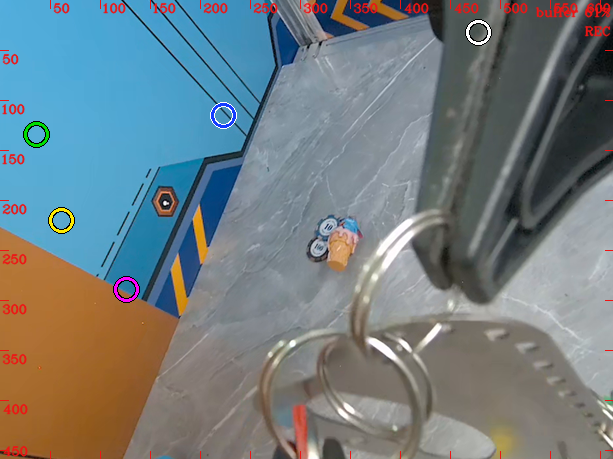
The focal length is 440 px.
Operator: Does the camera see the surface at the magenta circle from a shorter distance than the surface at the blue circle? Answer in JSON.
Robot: {"result": true}
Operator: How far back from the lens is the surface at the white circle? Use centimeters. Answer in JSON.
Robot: {"result_cm": 6.6}
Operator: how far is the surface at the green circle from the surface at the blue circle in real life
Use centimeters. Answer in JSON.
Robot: {"result_cm": 30.6}
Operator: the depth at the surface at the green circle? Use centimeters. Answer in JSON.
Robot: {"result_cm": 51.9}
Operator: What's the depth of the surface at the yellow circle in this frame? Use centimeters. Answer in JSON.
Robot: {"result_cm": 54.5}
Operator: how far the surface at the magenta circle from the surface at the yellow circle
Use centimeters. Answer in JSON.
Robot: {"result_cm": 12.6}
